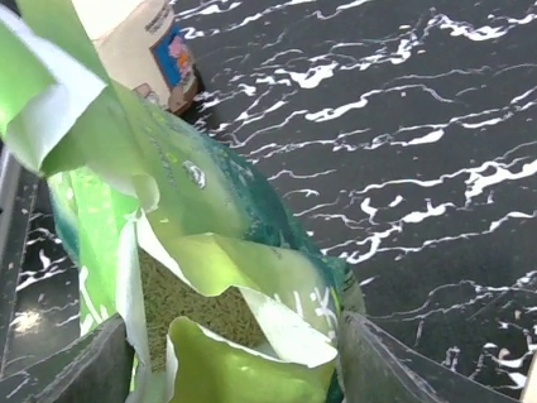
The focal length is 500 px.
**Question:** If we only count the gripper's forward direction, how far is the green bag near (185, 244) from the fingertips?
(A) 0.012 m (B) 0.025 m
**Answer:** A

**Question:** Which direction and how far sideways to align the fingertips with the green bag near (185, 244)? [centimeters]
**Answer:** 1.5 cm to the left

